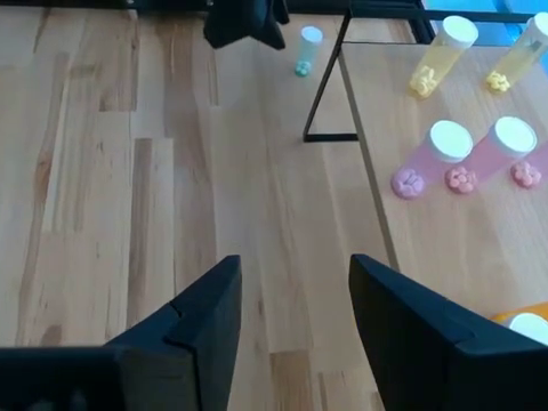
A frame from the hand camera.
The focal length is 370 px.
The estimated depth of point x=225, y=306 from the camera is 8 centimetres.
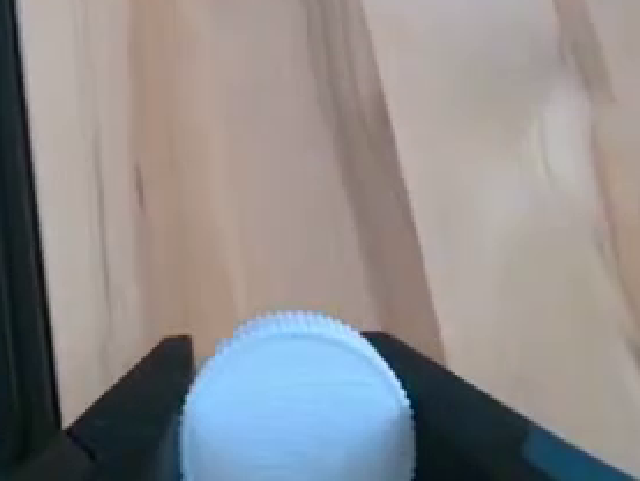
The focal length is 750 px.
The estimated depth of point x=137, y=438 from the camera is 7 centimetres.
